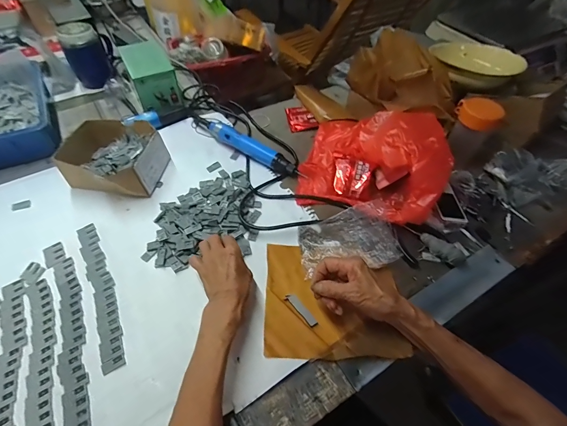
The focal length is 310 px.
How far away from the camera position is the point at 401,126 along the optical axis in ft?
1.796

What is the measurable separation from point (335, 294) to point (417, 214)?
0.227 metres

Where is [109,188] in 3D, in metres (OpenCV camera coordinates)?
(-0.309, -0.044, 0.552)

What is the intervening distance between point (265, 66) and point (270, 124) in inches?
22.48

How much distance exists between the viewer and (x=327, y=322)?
0.448 meters

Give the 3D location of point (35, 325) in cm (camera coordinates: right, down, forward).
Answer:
(-34.3, 15.7, 42.9)

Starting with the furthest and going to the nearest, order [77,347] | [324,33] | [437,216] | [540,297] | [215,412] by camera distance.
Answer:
1. [324,33]
2. [540,297]
3. [437,216]
4. [77,347]
5. [215,412]

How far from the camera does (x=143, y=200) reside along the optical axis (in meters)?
0.582

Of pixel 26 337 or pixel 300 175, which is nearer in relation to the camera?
pixel 26 337

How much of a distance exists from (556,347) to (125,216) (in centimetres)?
144.4

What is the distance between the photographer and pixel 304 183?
2.023ft

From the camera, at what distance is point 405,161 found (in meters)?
0.509

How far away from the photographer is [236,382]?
39.2 cm

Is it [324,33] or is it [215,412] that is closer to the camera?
[215,412]

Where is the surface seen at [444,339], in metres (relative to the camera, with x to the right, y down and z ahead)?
(0.192, 0.151, 0.374)

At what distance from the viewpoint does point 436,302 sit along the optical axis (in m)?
0.475

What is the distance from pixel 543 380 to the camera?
1.095 meters

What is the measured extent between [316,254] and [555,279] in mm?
1057

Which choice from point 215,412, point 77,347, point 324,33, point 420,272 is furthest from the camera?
point 324,33

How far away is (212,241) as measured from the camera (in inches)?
17.86

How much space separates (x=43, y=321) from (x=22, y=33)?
1165 millimetres

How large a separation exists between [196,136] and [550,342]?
136.9 cm

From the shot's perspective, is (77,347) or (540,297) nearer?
(77,347)
